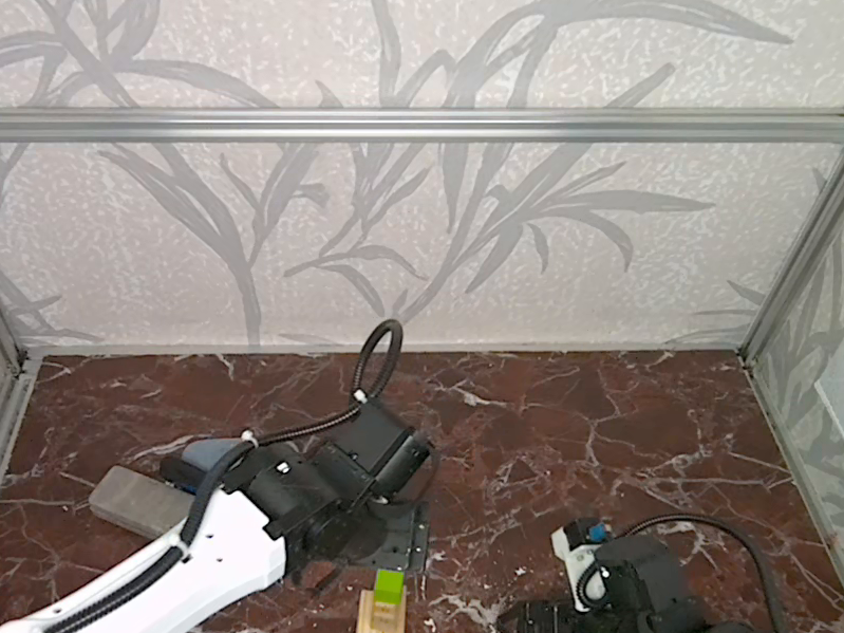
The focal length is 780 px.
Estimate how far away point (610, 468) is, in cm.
110.0
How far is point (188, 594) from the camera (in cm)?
48.4
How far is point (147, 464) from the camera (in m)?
1.10
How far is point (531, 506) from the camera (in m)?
1.06
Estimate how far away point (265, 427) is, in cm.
114.9
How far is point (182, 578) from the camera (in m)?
0.48
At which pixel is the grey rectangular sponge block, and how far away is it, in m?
(139, 502), 1.023 m
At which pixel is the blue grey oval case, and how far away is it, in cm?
(205, 453), 107.5 cm
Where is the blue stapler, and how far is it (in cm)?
(183, 473), 104.6 cm
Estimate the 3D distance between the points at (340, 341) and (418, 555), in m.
0.62
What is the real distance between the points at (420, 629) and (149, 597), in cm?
53.3
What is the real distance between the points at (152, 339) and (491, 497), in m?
0.60
